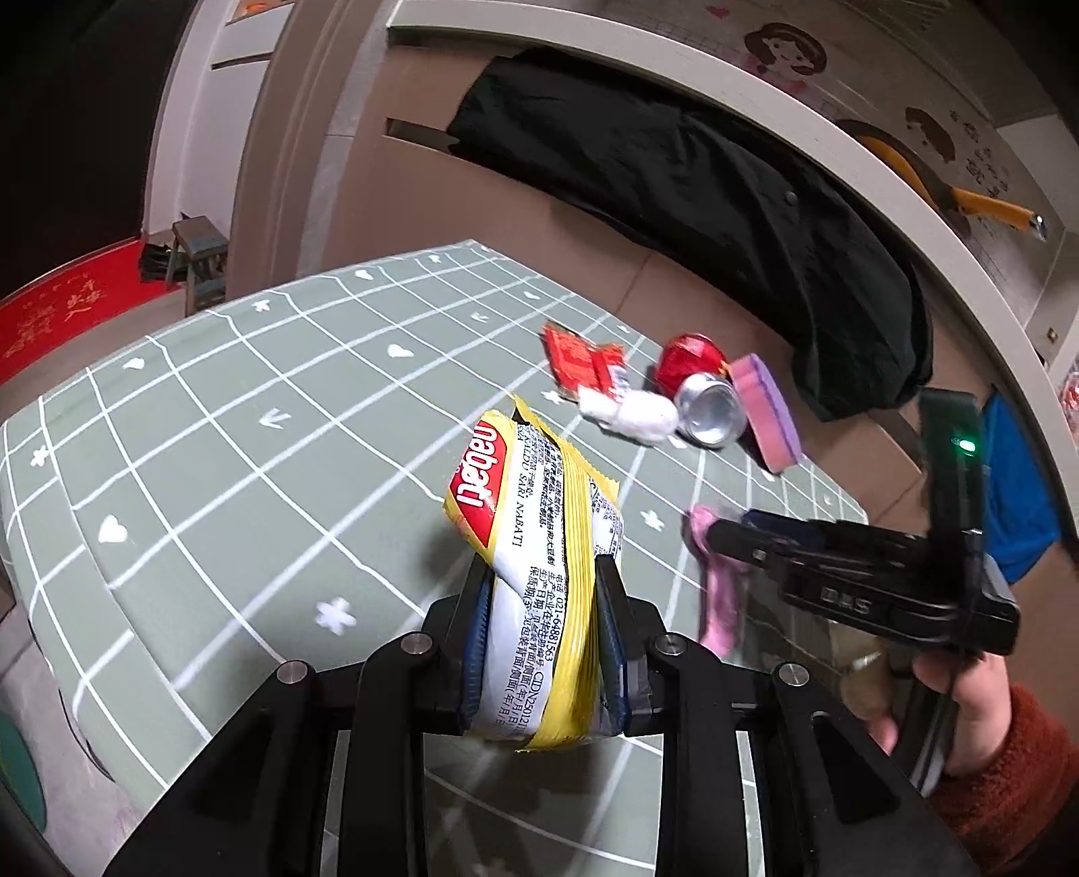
Is the white tissue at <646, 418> narrow enough for fingers limited to a 7 cm opening?
yes
So if the crushed red can at <687, 354> were to go to where the white tissue at <646, 418> is, what's that move in the camera's left/right, up/down and forward/back? Roughly is fine.
6 cm left, 6 cm down and 7 cm back
